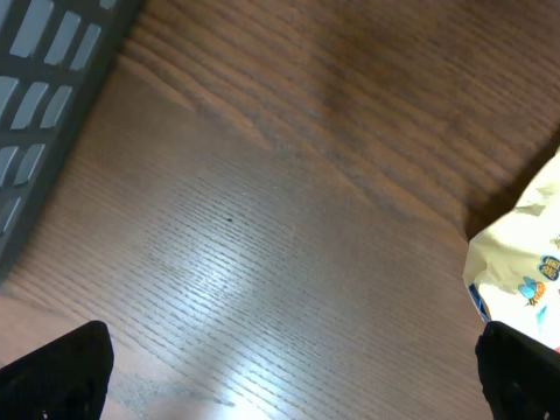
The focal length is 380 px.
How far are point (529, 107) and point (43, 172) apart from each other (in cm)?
30.7

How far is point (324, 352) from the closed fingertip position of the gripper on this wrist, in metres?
0.192

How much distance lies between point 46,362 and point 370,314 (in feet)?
0.736

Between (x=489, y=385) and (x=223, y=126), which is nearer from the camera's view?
(x=489, y=385)

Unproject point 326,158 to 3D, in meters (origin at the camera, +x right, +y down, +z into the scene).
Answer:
(0.031, -0.034, 0.250)

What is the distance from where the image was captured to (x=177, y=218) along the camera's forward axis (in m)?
0.266

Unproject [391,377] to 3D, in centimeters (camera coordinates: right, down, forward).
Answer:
(8.1, 12.1, 27.0)

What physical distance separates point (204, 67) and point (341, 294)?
17.9 cm

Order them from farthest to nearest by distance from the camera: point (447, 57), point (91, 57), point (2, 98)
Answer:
point (447, 57) > point (91, 57) > point (2, 98)

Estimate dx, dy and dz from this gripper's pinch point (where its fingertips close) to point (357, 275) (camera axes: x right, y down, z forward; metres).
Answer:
(0.052, 0.012, 0.166)

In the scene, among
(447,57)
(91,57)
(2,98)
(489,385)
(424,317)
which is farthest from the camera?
(424,317)

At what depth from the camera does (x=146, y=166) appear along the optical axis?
26.2cm

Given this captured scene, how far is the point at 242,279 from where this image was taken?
26.9 cm

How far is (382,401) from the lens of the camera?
27.4 centimetres

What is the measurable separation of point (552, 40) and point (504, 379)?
0.767ft

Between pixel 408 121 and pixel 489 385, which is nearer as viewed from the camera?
pixel 489 385

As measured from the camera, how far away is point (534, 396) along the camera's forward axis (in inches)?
2.87

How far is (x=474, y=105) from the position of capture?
9.29 inches

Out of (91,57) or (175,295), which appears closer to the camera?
(91,57)

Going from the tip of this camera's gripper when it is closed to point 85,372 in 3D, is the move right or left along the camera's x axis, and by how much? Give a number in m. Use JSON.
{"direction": "left", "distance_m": 0.045}

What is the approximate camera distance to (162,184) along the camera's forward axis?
0.864 feet

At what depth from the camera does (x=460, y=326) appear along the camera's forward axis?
0.852 ft

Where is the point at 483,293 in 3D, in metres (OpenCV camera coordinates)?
(0.115, 0.047, 0.210)

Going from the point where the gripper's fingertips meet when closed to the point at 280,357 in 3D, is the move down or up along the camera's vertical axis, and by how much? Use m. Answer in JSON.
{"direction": "down", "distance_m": 0.074}

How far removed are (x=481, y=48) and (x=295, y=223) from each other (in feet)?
0.528

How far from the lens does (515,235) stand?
0.736ft

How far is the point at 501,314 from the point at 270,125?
0.179 meters
